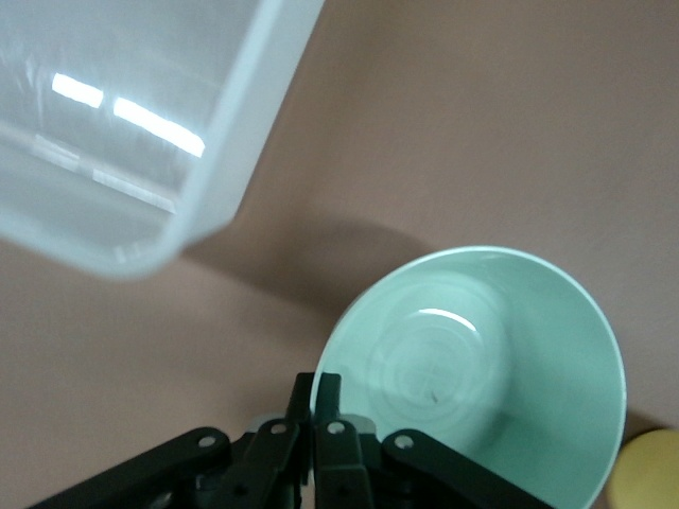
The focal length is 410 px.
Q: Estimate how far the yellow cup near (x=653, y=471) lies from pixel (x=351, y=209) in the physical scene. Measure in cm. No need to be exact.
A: about 19 cm
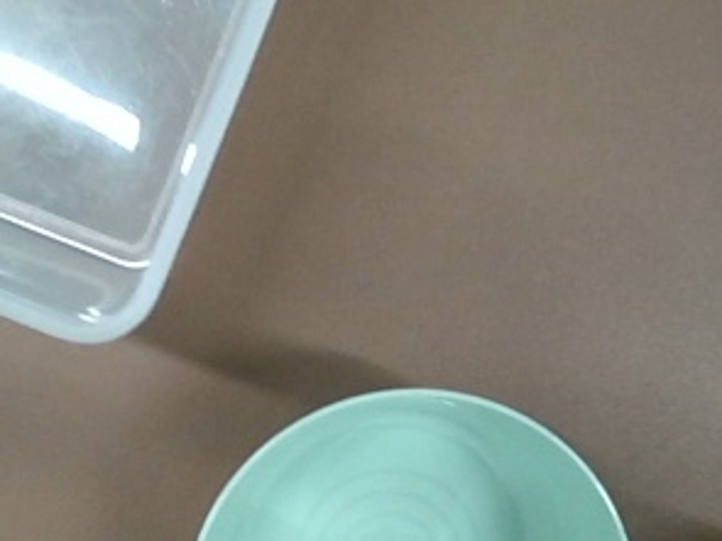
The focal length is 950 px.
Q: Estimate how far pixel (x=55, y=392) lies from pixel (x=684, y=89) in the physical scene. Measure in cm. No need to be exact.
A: about 21 cm
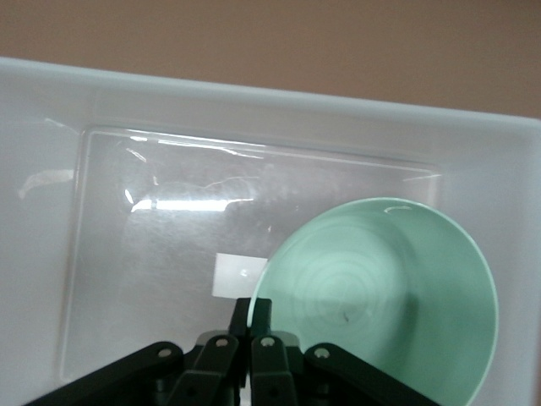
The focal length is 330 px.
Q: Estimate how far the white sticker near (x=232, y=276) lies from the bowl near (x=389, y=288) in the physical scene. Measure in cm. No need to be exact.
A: about 13 cm
